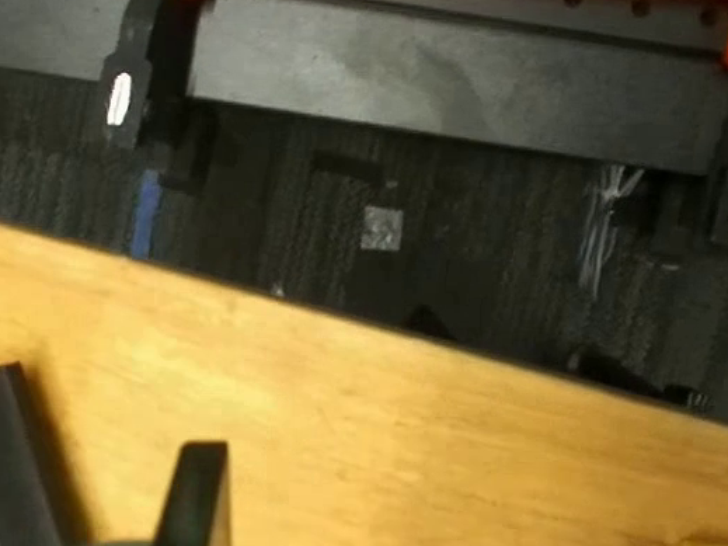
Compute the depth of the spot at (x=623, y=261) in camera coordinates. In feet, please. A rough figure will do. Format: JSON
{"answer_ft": 4}
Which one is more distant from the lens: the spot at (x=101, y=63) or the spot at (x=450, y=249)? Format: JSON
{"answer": "spot at (x=450, y=249)"}
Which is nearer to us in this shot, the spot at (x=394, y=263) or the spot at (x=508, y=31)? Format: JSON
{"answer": "spot at (x=508, y=31)"}
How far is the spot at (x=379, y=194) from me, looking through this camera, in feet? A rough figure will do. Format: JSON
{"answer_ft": 4}
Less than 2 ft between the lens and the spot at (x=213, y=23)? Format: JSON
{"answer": true}
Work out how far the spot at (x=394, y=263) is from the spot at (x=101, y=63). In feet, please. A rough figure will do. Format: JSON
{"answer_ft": 3}
